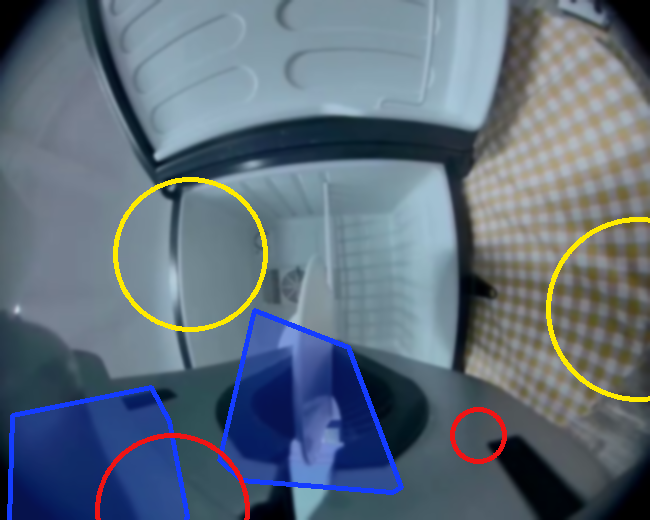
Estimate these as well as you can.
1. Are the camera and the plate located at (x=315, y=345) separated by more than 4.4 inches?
No
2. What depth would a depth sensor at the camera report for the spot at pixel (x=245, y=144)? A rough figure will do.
6 inches
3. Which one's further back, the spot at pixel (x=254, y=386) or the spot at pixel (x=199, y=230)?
The spot at pixel (x=199, y=230)
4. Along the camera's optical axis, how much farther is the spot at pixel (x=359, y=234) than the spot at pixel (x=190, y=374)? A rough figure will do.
14 inches
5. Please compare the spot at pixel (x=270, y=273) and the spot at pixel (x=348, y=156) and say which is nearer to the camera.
The spot at pixel (x=348, y=156)
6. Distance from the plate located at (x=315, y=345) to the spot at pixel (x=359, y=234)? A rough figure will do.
14 inches
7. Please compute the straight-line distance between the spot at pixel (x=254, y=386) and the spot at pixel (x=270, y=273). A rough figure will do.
15 inches
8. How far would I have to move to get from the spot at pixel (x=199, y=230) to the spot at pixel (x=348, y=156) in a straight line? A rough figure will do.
11 inches
